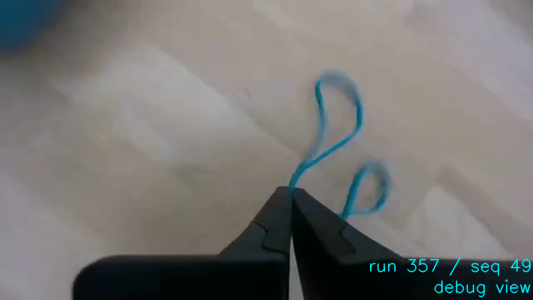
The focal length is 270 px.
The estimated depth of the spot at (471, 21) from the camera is 144 mm.
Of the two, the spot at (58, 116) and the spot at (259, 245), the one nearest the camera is the spot at (259, 245).
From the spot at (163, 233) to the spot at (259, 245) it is 87 mm.
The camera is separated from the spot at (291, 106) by 135 mm.
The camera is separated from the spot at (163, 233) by 131 mm.
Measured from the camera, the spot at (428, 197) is 144 mm away.
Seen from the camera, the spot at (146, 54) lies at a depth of 128 mm.
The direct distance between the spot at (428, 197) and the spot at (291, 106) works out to 89 mm.
